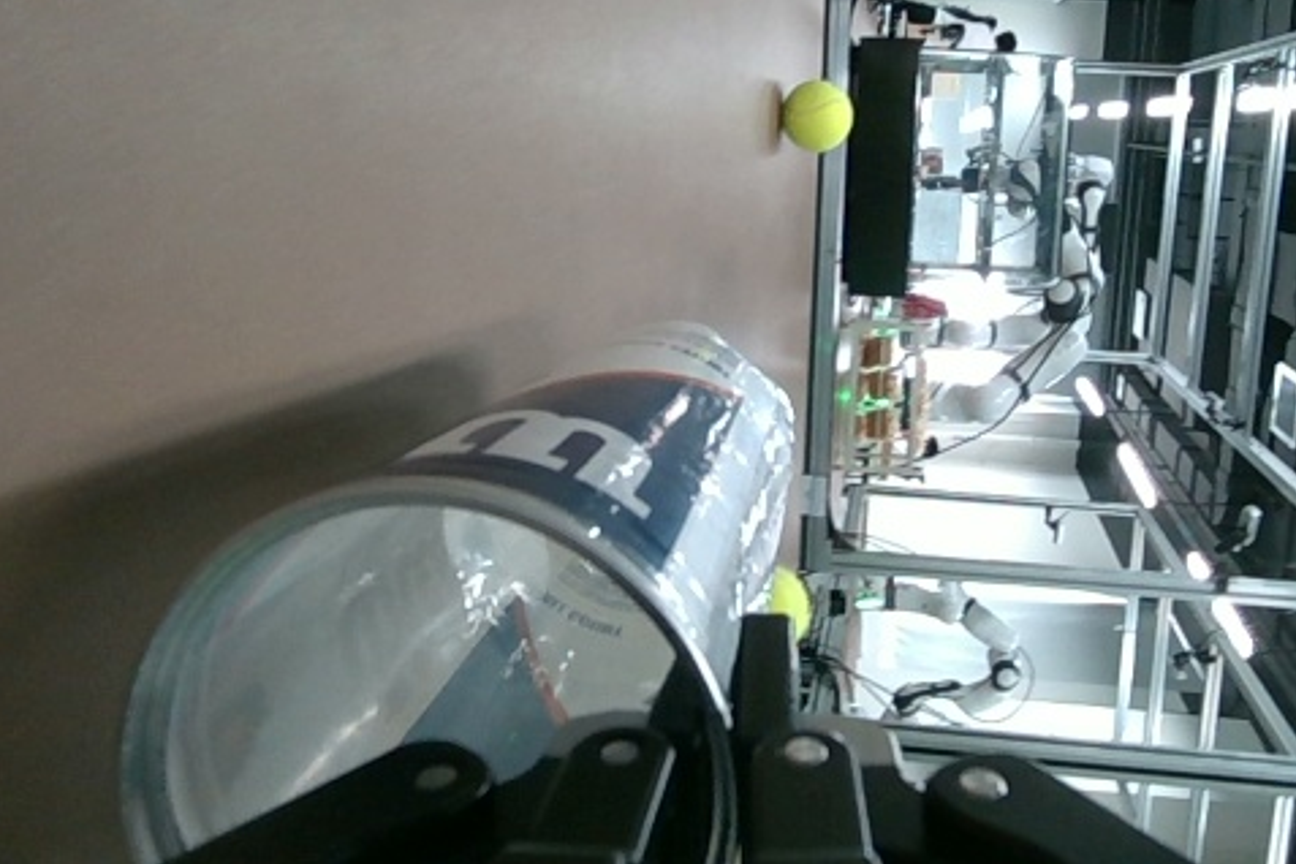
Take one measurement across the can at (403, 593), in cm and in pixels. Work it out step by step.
Real size ≈ 7.7 cm
Edge pixels: (188, 587), (747, 605)
Apparent size = √((747 - 188)² + (605 - 587)²) = 559 px
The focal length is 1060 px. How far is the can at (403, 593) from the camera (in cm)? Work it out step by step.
Depth = focal length · real size / apparent size = 1060 · 7.7 / 559 = 14.6 cm
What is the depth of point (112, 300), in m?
0.162
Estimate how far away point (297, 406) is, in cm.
21.6
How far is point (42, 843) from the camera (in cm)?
15.5
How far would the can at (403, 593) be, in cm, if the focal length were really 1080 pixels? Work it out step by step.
Depth = focal length · real size / apparent size = 1080 · 7.7 / 559 = 14.9 cm
